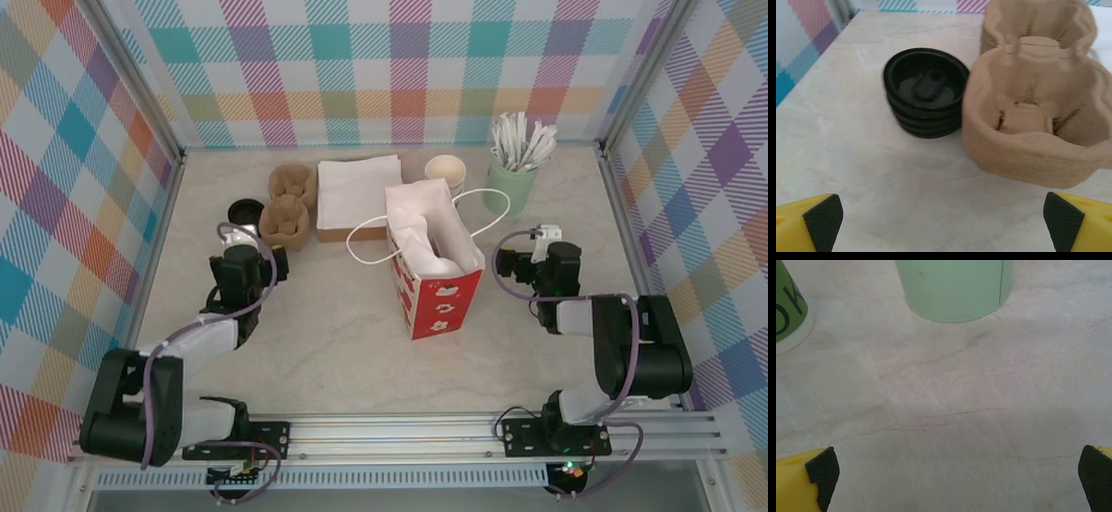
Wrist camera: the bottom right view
**Question:** Does the takeout coffee cup at x=776, y=298 lie closer than 30 cm to the tips of the claw?
**Answer:** Yes.

**Question:** Does the pale-green holder at x=951, y=267 lie closer than 30 cm to the tips of the claw?
**Answer:** Yes.

